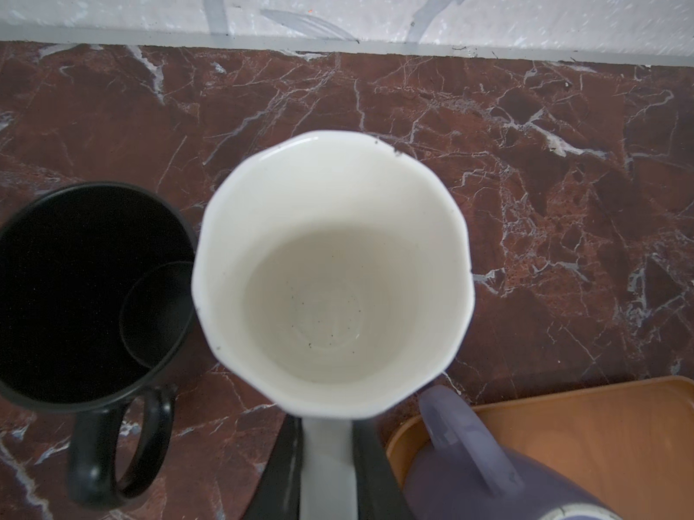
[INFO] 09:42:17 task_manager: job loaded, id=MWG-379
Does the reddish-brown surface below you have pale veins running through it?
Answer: Yes, it does.
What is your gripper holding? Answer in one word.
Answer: Mug
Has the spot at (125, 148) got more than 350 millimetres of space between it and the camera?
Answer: No.
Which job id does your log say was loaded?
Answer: The loaded job id is MWG-379.
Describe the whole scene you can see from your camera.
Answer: A white mug with a faceted rim is in the middle of the view, held by its handle above a reddish-brown marbled surface. A black mug stands to its left, and a purple mug is partly in view at the lower right, by an orange-brown tray. A pale, whitish strip runs along the top edge.
